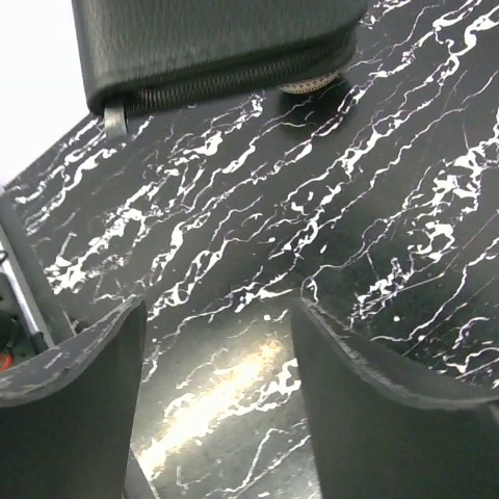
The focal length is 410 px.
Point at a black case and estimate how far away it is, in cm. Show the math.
Pixel: (152, 56)
Endpoints: (81, 58), (349, 58)
Apparent span = 349 − 81 = 268 px
Physical span ≈ 9.5 cm
Depth = focal length × physical span / apparent span = 410 × 9.5 / 268 = 14.5 cm
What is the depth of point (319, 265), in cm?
43.3
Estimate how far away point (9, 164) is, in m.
0.700
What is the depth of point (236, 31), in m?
0.131
